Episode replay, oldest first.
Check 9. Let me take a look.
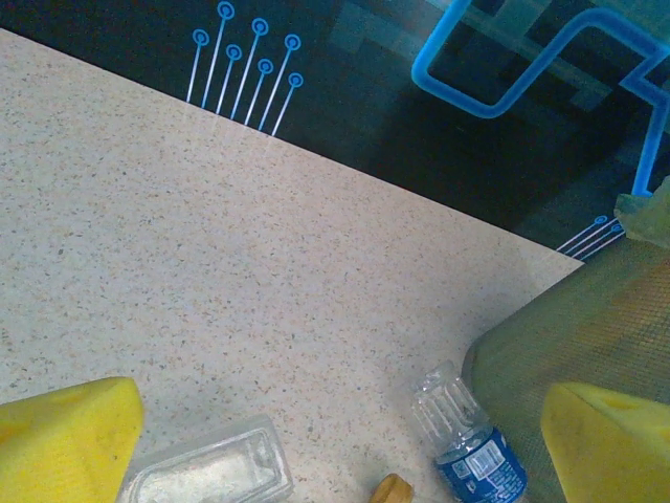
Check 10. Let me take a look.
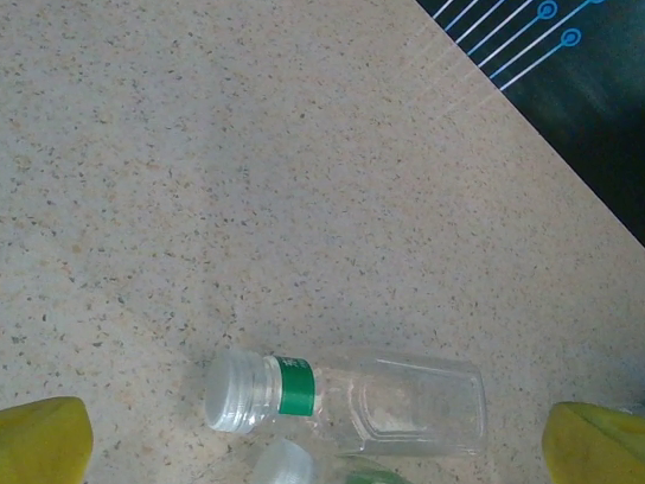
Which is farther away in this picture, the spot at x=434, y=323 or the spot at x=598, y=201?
The spot at x=598, y=201 sits farther back.
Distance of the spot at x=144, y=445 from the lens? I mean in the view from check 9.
Roughly 28.9 centimeters.
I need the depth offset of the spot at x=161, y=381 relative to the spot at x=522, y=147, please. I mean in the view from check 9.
Looks like -20.9 centimeters.
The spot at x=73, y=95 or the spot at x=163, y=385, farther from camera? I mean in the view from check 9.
I think the spot at x=73, y=95.
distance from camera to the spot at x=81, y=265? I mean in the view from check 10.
Close to 24.2 centimeters.
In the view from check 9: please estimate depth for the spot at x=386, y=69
Roughly 45.6 centimeters.
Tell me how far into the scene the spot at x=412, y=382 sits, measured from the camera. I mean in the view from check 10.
25.6 centimeters.
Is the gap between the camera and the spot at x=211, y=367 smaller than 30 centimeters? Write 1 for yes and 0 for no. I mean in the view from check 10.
1
